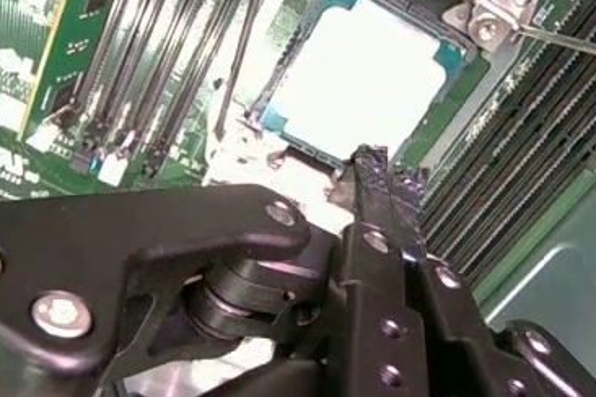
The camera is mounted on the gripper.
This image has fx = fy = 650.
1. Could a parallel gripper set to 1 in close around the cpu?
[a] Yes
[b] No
b
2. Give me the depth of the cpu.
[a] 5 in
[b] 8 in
b
